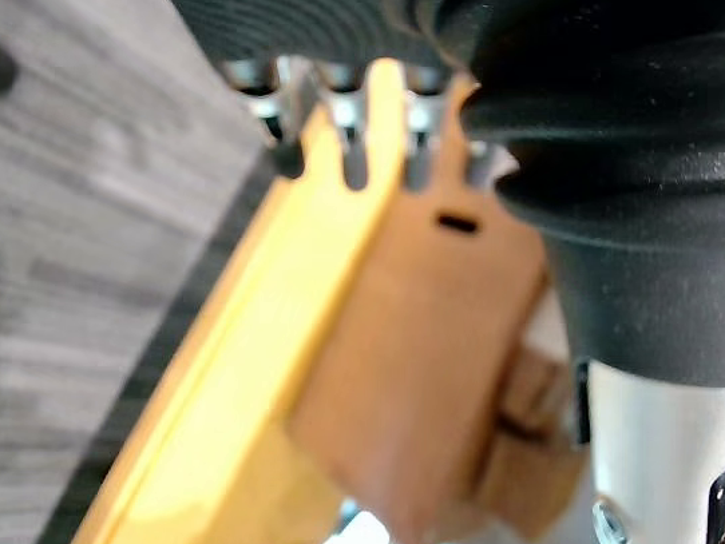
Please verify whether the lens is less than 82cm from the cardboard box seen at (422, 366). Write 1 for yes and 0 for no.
1
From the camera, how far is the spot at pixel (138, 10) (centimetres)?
About 53.4cm
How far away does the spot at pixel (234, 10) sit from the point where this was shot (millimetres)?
About 84mm
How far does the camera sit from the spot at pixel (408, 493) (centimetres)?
About 48.0cm
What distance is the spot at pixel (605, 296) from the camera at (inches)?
About 2.4in
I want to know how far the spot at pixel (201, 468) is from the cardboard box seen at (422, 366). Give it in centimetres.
About 32.8cm
